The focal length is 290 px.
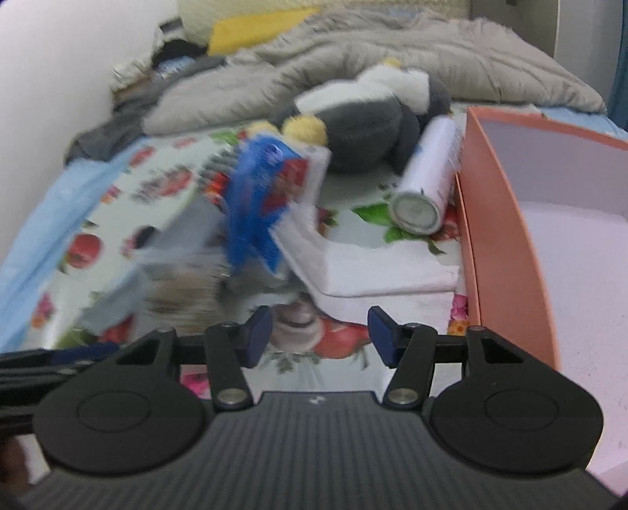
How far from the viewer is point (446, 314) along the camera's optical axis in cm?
23.2

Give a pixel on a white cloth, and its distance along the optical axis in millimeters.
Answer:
[373,267], 281 millimeters

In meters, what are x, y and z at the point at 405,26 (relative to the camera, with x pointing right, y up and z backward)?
(0.292, 0.724, -0.752)

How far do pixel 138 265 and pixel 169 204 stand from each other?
0.25 meters

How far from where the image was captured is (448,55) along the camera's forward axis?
0.48 meters

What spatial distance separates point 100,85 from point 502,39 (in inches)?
80.05

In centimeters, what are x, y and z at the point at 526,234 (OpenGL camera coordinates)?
(11.4, 0.4, -13.0)

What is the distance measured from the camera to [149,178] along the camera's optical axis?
0.46 m

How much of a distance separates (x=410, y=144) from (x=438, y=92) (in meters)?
0.11

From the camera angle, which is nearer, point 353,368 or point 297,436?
point 297,436

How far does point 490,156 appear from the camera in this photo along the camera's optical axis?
0.631 ft

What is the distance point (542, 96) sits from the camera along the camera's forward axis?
1.581ft

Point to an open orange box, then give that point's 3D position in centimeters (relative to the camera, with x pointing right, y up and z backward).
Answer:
(499, 243), at (12.4, -0.2, -17.4)

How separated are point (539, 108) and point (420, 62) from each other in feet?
1.05

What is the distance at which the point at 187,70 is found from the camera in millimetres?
801

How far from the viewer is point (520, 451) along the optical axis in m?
0.03

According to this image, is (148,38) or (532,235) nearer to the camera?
(532,235)

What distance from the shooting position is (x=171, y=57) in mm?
1326

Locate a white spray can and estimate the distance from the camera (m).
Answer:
(427,184), 0.272 m

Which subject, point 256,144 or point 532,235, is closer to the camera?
point 256,144
